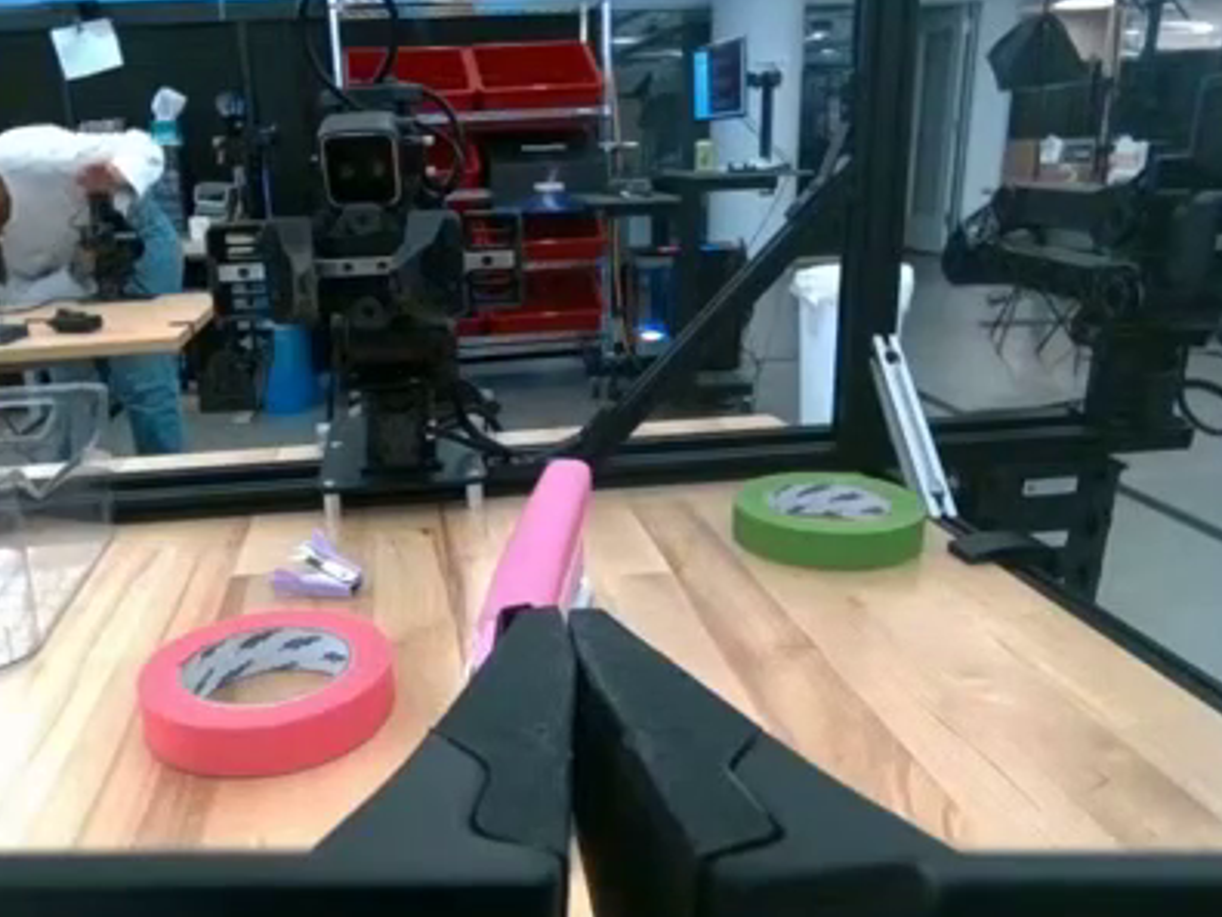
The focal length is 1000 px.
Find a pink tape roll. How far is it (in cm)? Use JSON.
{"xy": [214, 739], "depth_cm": 43.1}
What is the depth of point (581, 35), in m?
4.742
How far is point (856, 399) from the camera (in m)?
0.783
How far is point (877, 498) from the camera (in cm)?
67.5
